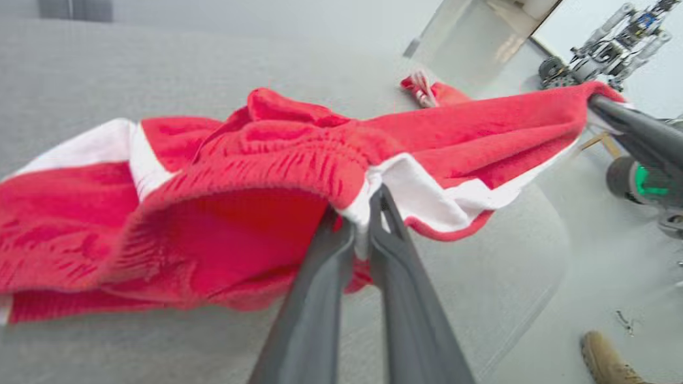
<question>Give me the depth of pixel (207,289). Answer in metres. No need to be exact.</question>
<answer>It's about 0.17 m away.</answer>
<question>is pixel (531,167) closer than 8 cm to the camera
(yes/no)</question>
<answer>No</answer>
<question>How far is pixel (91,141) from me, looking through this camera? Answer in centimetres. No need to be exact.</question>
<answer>Estimated at 21 cm.</answer>
